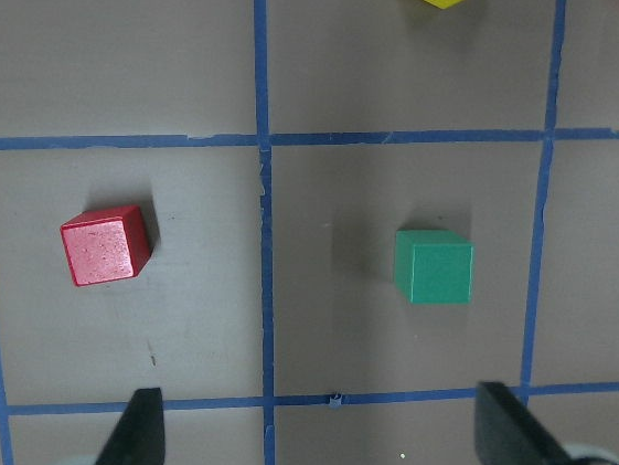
(1) Using column numbers that increase to the right, is the column of the red block at column 107, row 246 the bigger number compared with the green block at column 433, row 257?
Solution: no
(2) From the camera's viewpoint, on which side of the red block at column 107, row 246 is the green block at column 433, row 257 located: right or left?
Solution: right
